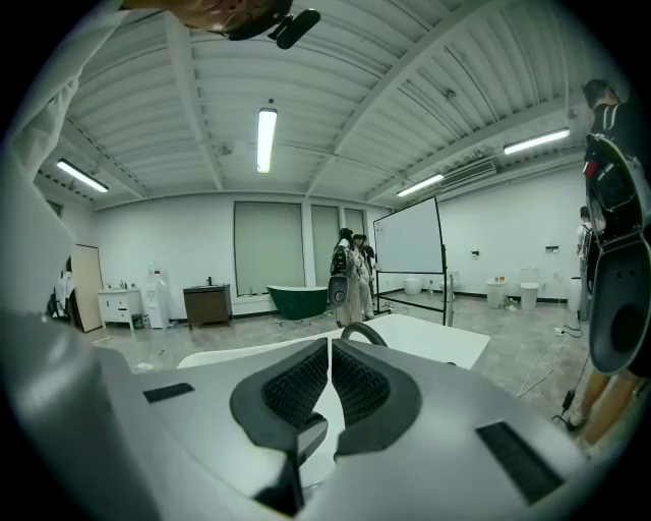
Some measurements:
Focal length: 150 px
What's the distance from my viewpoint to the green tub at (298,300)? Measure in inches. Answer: about 140.6 in
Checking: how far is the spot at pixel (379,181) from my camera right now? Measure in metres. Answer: about 4.343 m
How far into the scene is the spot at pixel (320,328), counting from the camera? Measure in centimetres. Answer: about 311.7 cm
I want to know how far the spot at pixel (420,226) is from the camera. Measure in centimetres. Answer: about 225.4 cm
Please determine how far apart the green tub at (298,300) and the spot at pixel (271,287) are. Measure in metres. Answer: about 0.875 m
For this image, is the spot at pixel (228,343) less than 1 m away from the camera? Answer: no
